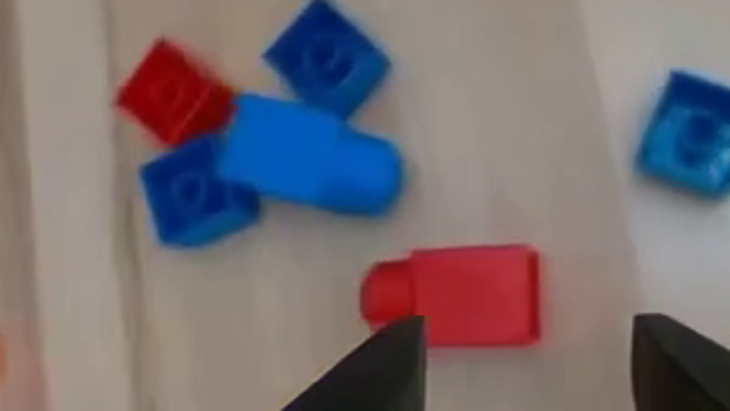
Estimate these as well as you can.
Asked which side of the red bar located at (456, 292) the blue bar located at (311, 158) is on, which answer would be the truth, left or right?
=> Left.
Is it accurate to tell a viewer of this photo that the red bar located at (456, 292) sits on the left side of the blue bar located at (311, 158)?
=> No.
